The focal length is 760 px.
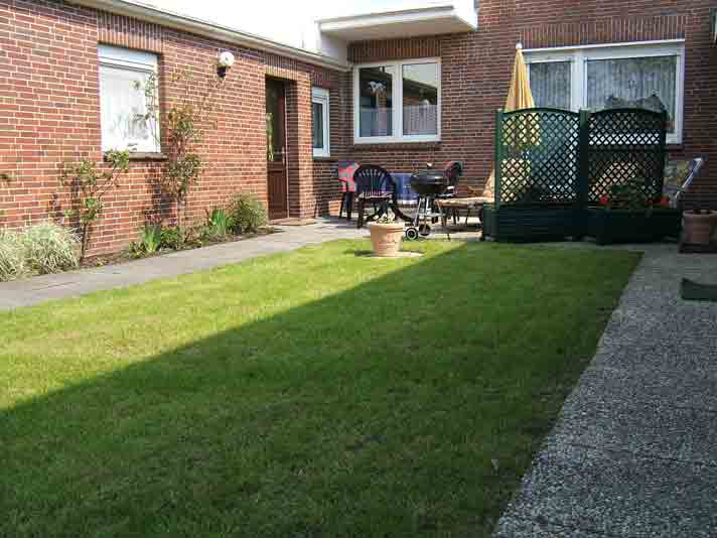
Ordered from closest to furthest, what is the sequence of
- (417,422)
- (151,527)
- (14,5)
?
(151,527), (417,422), (14,5)

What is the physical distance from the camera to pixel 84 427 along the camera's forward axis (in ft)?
10.2

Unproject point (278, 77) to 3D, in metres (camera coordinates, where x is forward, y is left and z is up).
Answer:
(12.36, 1.31, 3.14)

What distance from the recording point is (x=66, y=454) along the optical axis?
282cm

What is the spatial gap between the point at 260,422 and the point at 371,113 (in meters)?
12.3

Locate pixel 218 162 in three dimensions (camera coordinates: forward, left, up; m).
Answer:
(10.88, 2.02, 1.53)

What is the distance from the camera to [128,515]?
7.69 ft

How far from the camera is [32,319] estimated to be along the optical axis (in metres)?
5.21

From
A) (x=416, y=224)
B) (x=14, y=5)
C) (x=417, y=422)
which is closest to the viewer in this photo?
(x=417, y=422)

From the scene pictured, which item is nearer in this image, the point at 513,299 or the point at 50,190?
the point at 513,299

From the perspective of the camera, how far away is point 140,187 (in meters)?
9.33

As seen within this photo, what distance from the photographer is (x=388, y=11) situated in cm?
1314

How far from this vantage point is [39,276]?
7.25 m

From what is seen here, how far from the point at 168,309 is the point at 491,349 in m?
2.46

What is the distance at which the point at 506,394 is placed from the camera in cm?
346

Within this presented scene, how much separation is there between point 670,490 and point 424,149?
1232 centimetres

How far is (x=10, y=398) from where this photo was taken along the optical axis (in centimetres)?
349

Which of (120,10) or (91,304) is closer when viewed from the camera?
(91,304)

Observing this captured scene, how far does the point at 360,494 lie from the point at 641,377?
185 centimetres

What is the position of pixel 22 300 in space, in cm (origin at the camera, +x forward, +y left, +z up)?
(600, 267, -25)

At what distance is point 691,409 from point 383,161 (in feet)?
38.9

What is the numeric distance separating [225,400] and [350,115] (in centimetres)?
1212

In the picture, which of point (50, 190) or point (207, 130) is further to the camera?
point (207, 130)
